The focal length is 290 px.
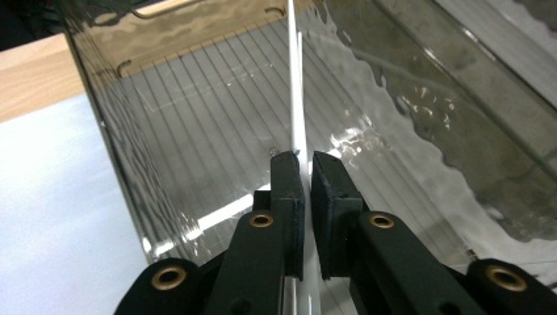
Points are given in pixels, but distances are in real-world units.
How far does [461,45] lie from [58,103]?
0.271 metres

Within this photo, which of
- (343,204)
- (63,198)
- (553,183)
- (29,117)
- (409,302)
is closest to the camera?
(409,302)

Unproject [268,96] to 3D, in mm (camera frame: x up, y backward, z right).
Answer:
(46, -216, -8)

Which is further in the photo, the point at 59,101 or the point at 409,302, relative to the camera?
the point at 59,101

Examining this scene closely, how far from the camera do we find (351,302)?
16.2cm

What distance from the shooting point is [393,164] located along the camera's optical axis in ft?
0.643

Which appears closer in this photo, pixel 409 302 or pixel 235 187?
pixel 409 302

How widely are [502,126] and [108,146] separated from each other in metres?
0.169

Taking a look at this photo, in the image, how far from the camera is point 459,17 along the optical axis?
0.854ft

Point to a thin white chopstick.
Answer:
[296, 99]

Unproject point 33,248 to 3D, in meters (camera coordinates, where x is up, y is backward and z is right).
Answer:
(-0.055, -0.171, -0.148)

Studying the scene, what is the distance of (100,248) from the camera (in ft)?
0.563

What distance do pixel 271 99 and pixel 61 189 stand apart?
155mm

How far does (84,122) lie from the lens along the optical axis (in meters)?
0.205

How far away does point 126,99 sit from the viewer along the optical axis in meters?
0.213

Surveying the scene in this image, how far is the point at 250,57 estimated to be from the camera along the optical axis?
9.08 inches

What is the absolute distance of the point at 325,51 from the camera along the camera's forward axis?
222 millimetres

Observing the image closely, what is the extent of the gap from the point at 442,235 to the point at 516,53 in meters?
0.185
